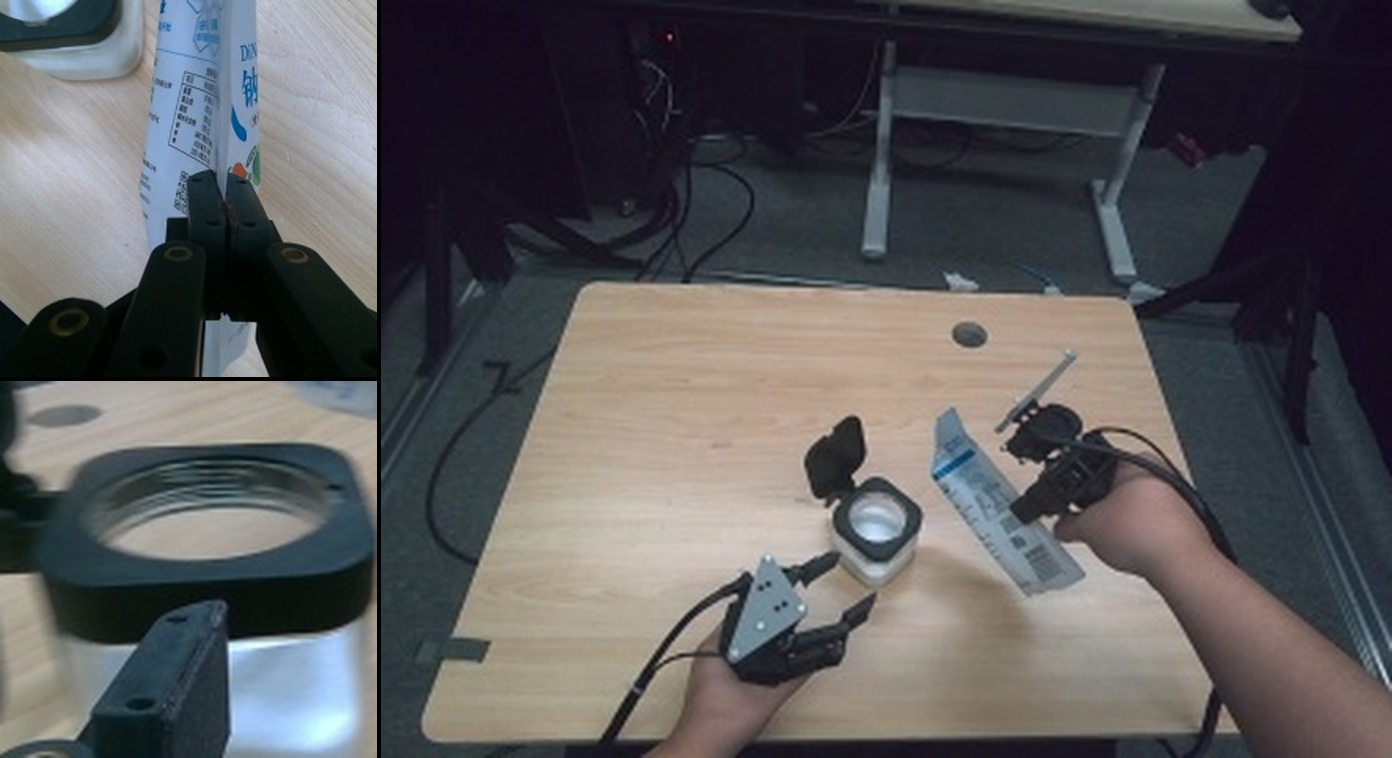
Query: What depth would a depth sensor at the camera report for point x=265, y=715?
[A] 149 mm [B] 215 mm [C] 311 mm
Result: A
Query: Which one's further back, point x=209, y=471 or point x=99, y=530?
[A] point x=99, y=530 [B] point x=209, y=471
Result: B
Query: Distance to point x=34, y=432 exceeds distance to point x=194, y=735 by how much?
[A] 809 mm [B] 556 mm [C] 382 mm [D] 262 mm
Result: C
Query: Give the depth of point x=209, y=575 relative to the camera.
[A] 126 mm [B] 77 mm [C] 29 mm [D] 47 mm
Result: A
